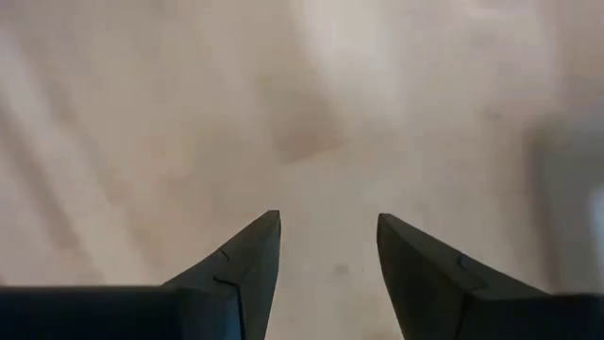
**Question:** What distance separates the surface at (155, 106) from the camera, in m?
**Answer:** around 0.223 m

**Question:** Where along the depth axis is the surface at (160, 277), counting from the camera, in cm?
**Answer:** around 25.9 cm

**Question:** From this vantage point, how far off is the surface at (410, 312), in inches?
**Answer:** around 3.3 in

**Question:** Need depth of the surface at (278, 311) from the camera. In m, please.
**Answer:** around 0.258 m

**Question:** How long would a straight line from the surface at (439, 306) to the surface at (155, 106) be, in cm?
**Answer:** around 22.2 cm

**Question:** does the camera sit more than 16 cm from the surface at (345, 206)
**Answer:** yes

